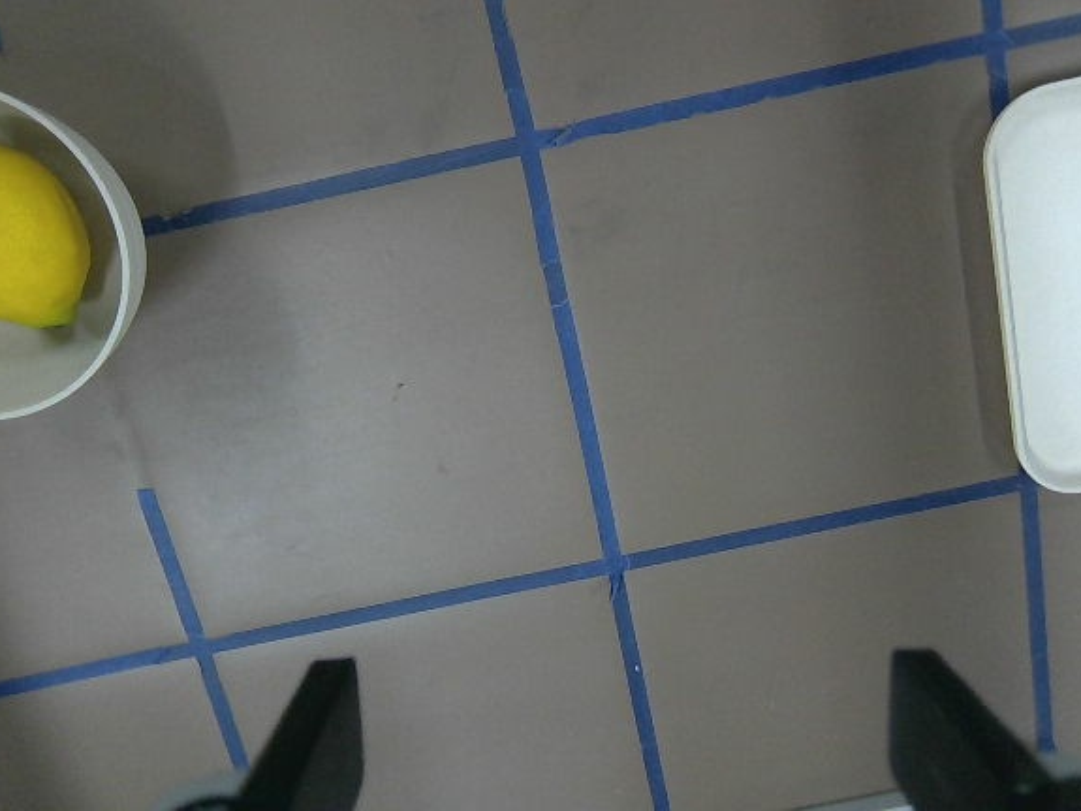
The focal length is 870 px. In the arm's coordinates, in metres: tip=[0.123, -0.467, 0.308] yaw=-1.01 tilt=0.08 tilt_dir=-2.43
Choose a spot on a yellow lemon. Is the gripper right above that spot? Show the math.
Yellow lemon: at (17, 236)
Spot straight below the gripper: (571, 359)
Error right in the image: about -0.251 m
Error up in the image: about 0.074 m
Image right, in the arm's axes = (cos(yaw), sin(yaw)) = (cos(-1.01), sin(-1.01)) = (0.532, -0.847)
Image up, in the arm's axes = (-sin(yaw), cos(yaw)) = (0.847, 0.532)
Move = error right * image right + error up * image up = -0.251 * (0.532, -0.847) + 0.074 * (0.847, 0.532) = (-0.071, 0.252) m
Goal = tip + move = (0.123, -0.467) + (-0.071, 0.252) = (0.052, -0.215) m
Length of the move = sqrt((-0.071)^2 + 0.252^2) = 0.262 m
Lined up (within 0.02 m)? 0.262 >= 0.02, so no
